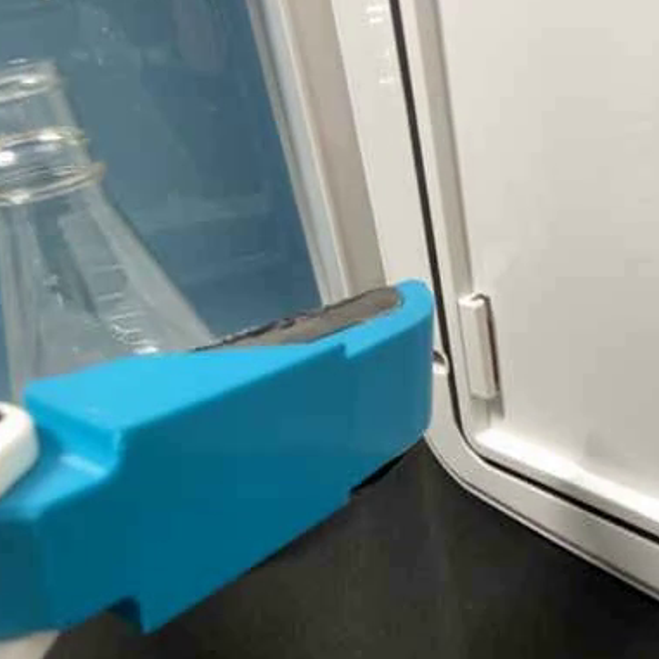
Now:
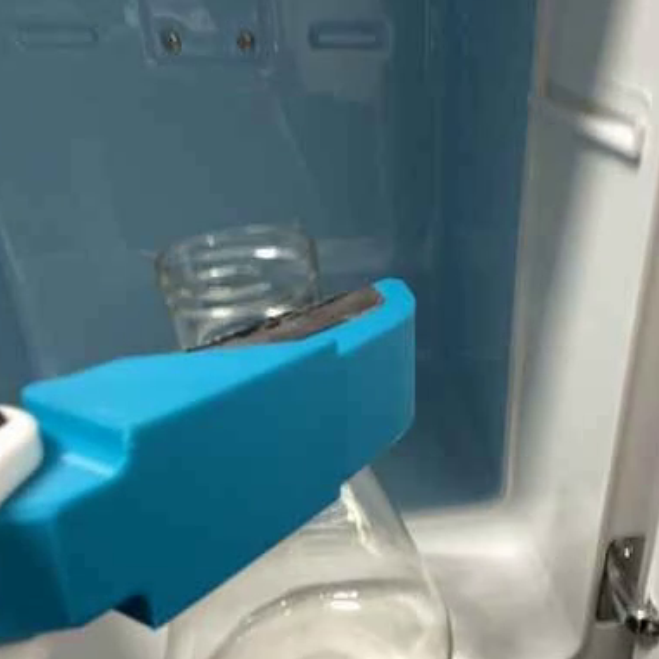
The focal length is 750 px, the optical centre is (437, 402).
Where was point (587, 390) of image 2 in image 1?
[316, 176]
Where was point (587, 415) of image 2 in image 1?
[322, 199]
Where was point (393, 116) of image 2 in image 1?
[187, 38]
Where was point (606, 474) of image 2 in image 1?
[336, 235]
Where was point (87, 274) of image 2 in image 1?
out of view
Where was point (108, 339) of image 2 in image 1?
out of view
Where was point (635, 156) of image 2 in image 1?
out of view
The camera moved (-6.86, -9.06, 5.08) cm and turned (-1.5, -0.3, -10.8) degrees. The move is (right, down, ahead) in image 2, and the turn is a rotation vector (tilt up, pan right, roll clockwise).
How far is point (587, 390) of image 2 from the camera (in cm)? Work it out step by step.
In image 1: (316, 176)
Lens distortion: small
Corrected for the turn = (316, 176) rotated by (1.5, 0.3, 10.8) degrees = (366, 136)
Parallax in y = 136 - 390 = -254 px
Pixels from centre = 136 - 402 = -266 px
Depth = (focal length * move down - pixels from centre * move ahead) / parallax = (750 * (-9.06) - (-266) * 5.08) / (-254) = (-6795 - (-1351.28)) / (-254) = -5443.72 / (-254) = 21.4 cm
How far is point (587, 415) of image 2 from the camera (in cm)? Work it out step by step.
In image 1: (322, 199)
Lens distortion: small
Corrected for the turn = (322, 199) rotated by (1.5, 0.3, 10.8) degrees = (367, 160)
Parallax in y = 160 - 415 = -255 px
Pixels from centre = 160 - 402 = -242 px
Depth = (focal length * move down - pixels from centre * move ahead) / parallax = (750 * (-9.06) - (-242) * 5.08) / (-255) = (-6795 - (-1229.36)) / (-255) = -5565.64 / (-255) = 21.8 cm
